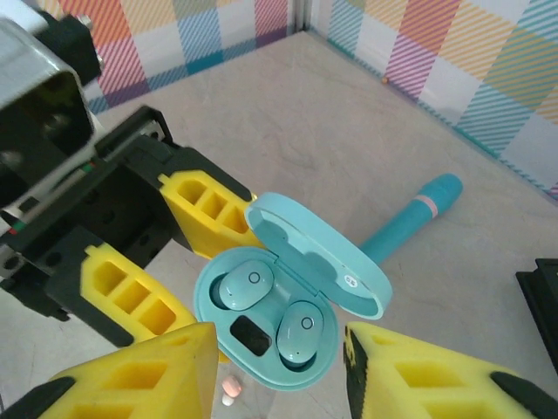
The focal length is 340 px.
Prompt: Is the charging case at 318,268 less likely than the light blue earbud at 248,283 to fit entirely within the robot hand?
Response: Yes

Prompt: Which of the charging case at 318,268 or the light blue earbud at 248,283 would throw a shadow covering less area if both stood equally far from a single light?
Response: The light blue earbud

